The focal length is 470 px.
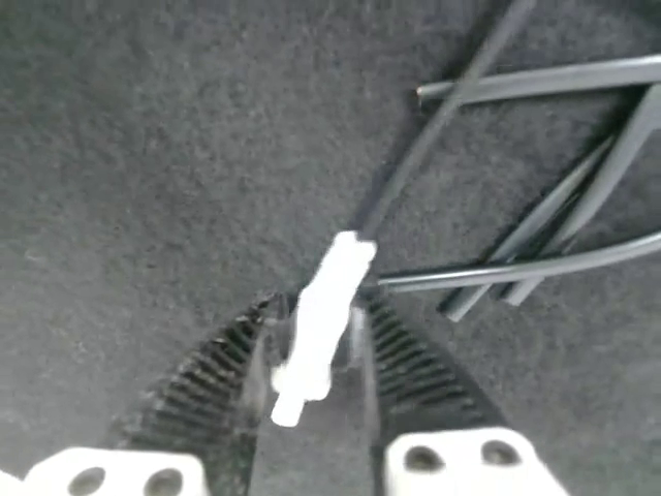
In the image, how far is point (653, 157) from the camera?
100 mm

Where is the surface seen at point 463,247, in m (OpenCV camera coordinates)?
(0.034, 0.002, 0.116)

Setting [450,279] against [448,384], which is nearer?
[448,384]

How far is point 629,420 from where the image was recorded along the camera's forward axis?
5.54 inches

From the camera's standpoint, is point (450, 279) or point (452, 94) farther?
point (450, 279)

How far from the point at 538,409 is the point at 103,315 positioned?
133 millimetres

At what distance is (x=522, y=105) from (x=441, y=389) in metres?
0.06

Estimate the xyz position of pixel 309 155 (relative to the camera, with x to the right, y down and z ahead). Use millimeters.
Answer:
(-3, -20, 108)

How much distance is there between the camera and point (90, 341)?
0.15m

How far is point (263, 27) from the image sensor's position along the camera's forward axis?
0.09 metres

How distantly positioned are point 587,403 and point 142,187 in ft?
0.46

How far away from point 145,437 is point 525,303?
0.10 m

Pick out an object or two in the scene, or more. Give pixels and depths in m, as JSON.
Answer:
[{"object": "white two-prong plug", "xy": [322, 321], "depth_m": 0.120}]

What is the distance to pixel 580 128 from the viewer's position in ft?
0.33

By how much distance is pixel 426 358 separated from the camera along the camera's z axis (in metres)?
0.10

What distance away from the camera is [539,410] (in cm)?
14.2

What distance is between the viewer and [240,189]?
0.11 m
